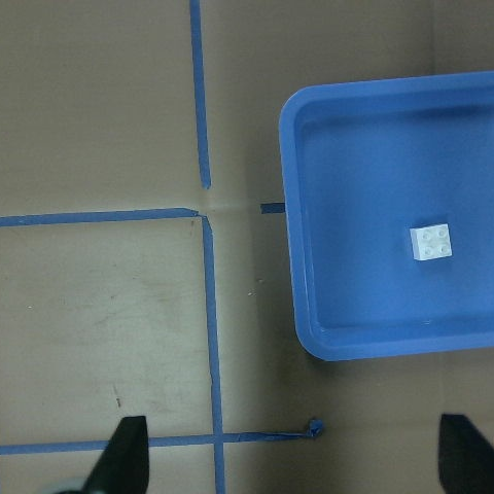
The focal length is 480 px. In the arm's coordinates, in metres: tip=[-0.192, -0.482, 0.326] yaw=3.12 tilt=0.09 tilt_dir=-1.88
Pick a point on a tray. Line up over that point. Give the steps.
Tray: pixel (360, 154)
Going straight down, the gripper lands at: (265, 295)
Gap right in the picture ~ 0.100 m
Gap up in the picture ~ 0.143 m
Picture right, in the arm's axes = (cos(yaw), sin(yaw)) = (cos(3.12), sin(3.12)) = (-1.000, 0.022)
Picture up, in the arm's axes = (-sin(yaw), cos(yaw)) = (-0.022, -1.000)
Move = gap right * picture right + gap up * picture up = 0.100 * (-1.000, 0.022) + 0.143 * (-0.022, -1.000) = (-0.103, -0.141) m
Target = tip + move = (-0.192, -0.482) + (-0.103, -0.141) = (-0.295, -0.623) m
Distance to move = sqrt((-0.103)**2 + (-0.141)**2) = 0.175 m
Lined up before moving (within 0.02 m)? 0.175 >= 0.02, so no
